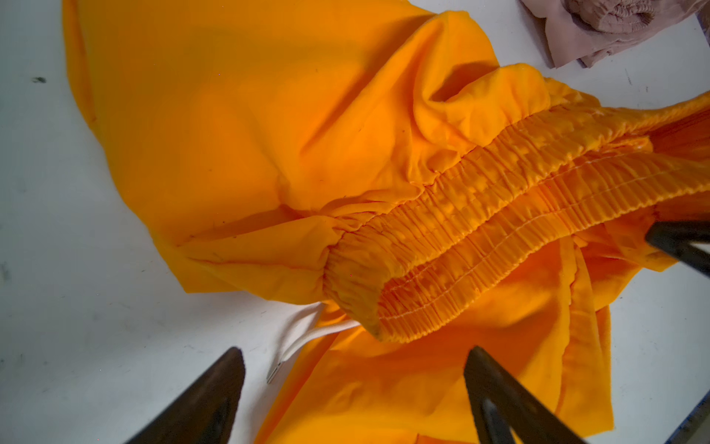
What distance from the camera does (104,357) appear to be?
14.4 cm

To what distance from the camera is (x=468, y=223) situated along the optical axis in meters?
0.149

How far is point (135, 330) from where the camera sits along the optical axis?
149mm

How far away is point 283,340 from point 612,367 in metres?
0.313

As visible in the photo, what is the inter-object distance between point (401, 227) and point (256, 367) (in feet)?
0.417

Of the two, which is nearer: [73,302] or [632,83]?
[73,302]

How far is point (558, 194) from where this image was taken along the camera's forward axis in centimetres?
14.6

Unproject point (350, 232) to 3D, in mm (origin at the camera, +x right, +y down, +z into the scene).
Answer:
(-2, 9, 151)

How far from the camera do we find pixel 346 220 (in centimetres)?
15.2

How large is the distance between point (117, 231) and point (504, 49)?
367mm

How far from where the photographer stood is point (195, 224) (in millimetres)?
135

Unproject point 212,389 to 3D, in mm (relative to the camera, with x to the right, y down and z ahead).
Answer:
(-42, 48, 74)

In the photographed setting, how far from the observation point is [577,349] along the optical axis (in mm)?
151

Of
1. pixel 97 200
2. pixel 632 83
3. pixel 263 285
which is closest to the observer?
pixel 263 285

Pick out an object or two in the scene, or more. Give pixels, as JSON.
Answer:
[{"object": "white cord", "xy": [303, 338]}]

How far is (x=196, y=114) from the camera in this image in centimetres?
12.8

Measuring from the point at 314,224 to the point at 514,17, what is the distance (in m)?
0.318

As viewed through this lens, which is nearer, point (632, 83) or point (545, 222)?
point (545, 222)
